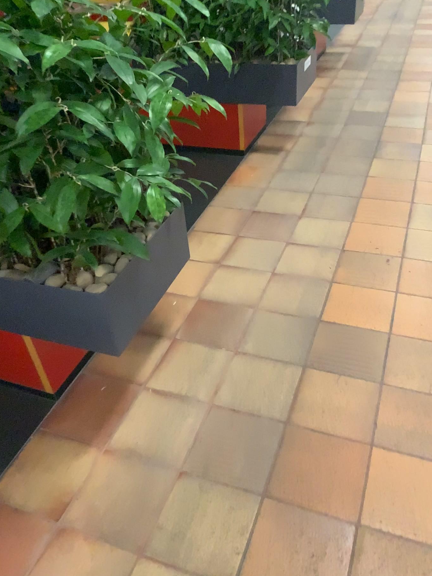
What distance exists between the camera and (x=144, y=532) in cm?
133

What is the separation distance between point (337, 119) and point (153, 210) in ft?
9.44

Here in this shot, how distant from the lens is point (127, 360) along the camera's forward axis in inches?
72.2

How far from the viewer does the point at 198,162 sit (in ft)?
10.2

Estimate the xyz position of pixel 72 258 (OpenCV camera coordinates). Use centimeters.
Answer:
(-36, -8, 129)

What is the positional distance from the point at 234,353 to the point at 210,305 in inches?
11.2

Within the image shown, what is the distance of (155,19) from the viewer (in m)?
1.27

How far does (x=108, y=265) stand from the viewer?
1.37m

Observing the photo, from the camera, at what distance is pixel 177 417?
5.31 feet

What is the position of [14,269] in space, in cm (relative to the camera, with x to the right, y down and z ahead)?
(-56, -5, 142)

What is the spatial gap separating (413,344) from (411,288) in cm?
32

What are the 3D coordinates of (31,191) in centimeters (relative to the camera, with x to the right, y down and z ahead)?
(-48, -25, 131)

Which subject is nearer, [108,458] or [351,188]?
[108,458]

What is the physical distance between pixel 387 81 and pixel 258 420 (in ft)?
11.6

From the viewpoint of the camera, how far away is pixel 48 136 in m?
1.17

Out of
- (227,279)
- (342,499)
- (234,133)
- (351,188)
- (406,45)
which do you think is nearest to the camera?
(342,499)

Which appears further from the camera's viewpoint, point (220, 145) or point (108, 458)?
point (220, 145)

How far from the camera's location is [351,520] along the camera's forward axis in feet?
4.31

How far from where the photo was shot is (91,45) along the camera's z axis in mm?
1007

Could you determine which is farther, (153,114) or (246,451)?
(246,451)

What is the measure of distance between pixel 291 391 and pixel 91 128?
3.31 feet

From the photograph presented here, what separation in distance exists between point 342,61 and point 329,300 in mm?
3421

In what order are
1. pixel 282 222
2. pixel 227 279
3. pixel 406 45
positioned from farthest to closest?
pixel 406 45 > pixel 282 222 > pixel 227 279
